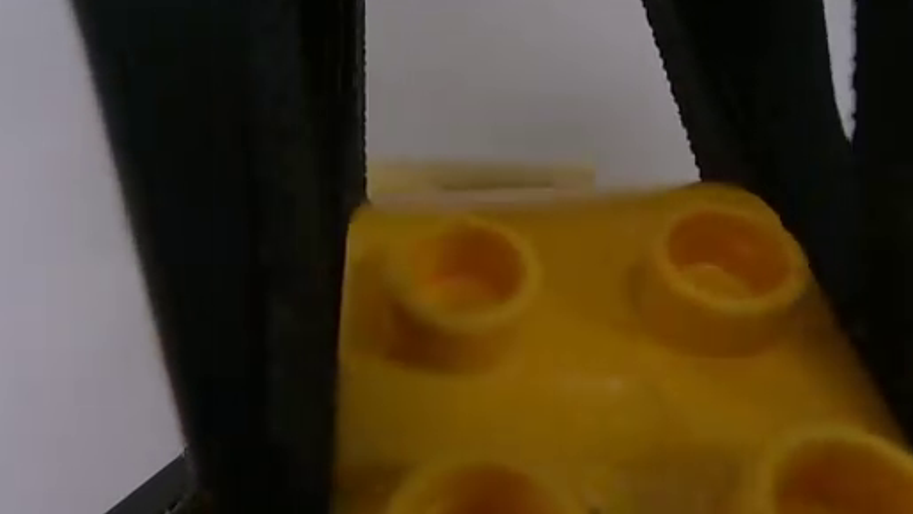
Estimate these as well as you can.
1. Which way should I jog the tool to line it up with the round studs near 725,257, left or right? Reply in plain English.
Right, I think.
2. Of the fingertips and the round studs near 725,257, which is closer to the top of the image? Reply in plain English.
The round studs near 725,257 is nearer the top of the image than the fingertips.
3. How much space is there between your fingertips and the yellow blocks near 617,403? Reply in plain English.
Estimated at 2 inches.
